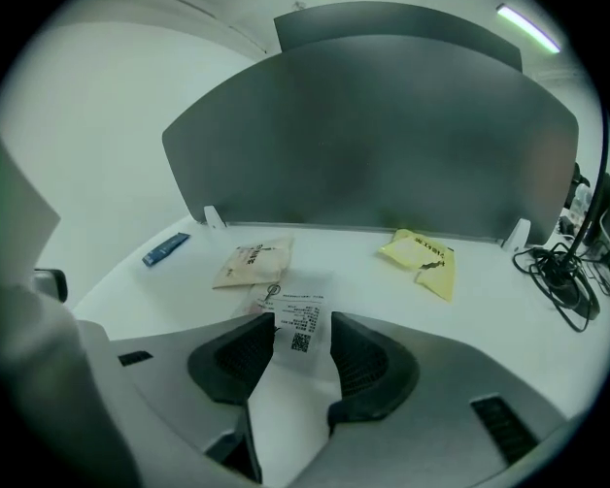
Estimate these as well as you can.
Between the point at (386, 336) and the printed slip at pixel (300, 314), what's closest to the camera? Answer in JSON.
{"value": "point at (386, 336)"}
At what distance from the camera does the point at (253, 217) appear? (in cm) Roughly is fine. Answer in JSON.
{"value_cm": 26}
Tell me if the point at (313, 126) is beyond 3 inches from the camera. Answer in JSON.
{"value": true}
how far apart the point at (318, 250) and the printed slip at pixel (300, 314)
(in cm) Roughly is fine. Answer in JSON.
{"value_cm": 9}
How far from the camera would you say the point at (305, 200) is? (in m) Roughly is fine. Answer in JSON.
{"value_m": 0.21}
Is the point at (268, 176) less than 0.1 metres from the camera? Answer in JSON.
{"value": false}
